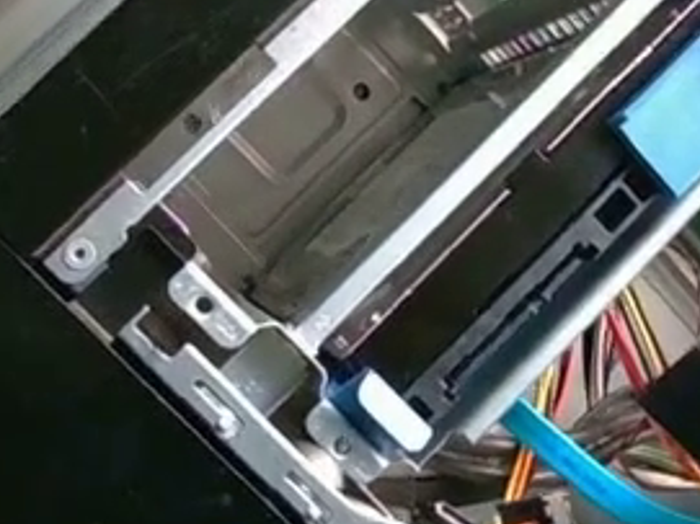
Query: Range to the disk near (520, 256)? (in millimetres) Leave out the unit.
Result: 196
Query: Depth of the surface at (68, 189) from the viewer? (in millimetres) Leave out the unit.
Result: 158
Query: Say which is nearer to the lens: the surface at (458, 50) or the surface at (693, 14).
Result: surface at (693, 14)
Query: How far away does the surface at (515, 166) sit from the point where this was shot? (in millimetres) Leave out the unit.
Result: 195
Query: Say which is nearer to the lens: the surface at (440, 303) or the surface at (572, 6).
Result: surface at (440, 303)
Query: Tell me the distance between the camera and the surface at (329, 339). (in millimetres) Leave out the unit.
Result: 190
